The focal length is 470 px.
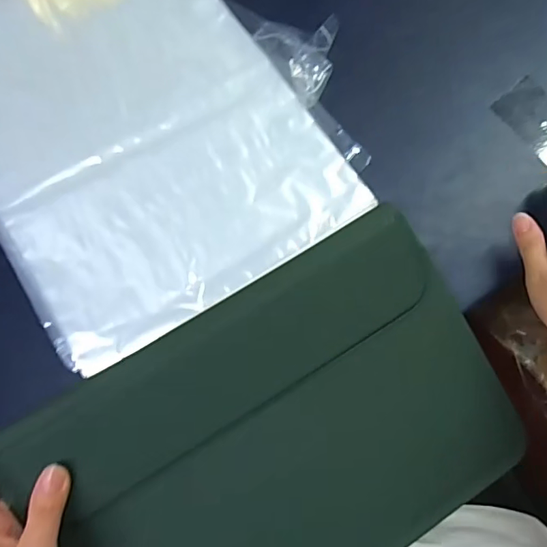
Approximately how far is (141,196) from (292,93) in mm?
167

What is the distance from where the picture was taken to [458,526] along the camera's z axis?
0.381 m

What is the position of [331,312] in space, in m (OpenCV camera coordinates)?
(0.046, 0.030, 0.362)

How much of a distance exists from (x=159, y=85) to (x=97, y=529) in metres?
0.385

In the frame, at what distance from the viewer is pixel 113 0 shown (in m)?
0.511

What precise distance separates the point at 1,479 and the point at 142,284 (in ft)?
0.542

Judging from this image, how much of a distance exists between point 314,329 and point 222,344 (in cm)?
7.0

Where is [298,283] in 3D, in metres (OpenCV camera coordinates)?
(0.020, 0.008, 0.360)

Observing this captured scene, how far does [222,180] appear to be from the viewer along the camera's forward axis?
43.0 centimetres

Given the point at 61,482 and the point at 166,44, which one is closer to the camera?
the point at 61,482

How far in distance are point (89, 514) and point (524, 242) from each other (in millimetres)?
378

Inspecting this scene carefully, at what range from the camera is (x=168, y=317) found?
15.64 inches

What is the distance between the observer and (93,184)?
43.8 cm

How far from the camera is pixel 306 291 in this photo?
14.18 inches

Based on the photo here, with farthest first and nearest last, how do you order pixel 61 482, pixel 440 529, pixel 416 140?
1. pixel 416 140
2. pixel 440 529
3. pixel 61 482

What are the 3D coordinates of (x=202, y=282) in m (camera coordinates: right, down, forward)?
(-0.058, 0.008, 0.404)

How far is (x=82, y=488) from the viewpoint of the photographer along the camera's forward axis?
1.091 feet

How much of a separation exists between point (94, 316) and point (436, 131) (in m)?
0.347

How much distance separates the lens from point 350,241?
0.366m

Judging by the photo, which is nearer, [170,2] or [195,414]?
[195,414]

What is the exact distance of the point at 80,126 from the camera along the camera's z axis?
456mm

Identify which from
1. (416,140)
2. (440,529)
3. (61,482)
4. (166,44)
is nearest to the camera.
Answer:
(61,482)
